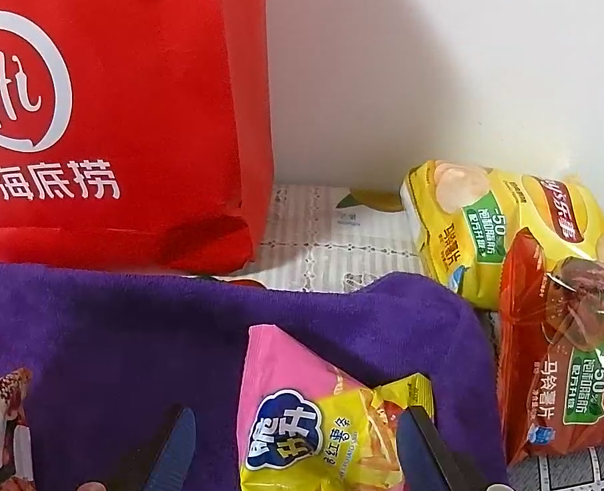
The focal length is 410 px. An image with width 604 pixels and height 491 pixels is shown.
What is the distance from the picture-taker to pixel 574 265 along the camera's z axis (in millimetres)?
187

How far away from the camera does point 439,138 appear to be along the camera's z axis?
0.308m

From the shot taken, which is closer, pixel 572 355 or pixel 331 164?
pixel 572 355

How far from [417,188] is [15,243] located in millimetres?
284

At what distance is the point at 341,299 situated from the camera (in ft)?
0.696

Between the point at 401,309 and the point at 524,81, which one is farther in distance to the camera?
the point at 524,81

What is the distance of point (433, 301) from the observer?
207 mm

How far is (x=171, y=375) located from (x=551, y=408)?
0.661 feet

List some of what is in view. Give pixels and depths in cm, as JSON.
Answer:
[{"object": "towel", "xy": [121, 353], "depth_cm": 21.3}, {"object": "pink-and-yellow snack packet", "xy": [328, 454], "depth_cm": 14.0}]

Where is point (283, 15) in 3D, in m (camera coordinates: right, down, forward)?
(-0.012, -0.156, 0.244)

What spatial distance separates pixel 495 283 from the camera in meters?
0.223

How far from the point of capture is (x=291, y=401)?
0.499 feet

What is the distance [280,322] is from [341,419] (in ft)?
0.242

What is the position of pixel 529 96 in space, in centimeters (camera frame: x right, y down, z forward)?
(17.5, -12.3, 27.2)

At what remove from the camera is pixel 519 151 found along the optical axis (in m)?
0.308

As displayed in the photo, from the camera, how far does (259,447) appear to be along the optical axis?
147mm

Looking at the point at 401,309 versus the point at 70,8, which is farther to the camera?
the point at 401,309

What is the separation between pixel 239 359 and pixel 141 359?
58 mm
